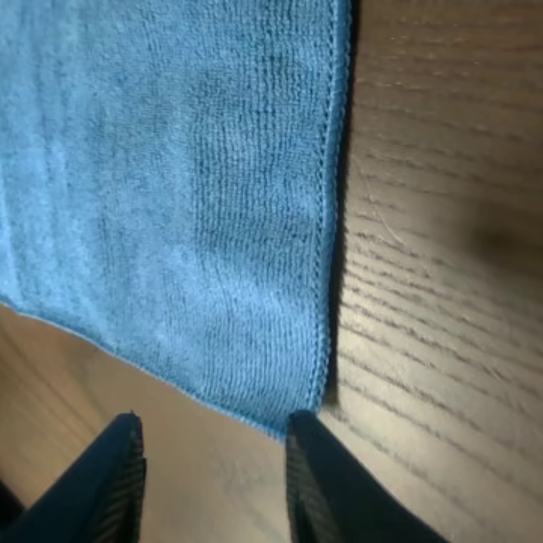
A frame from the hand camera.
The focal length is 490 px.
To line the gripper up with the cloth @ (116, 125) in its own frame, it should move 0.033 m to the left and 0.046 m up.
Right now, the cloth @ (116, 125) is 0.119 m from the gripper tips.
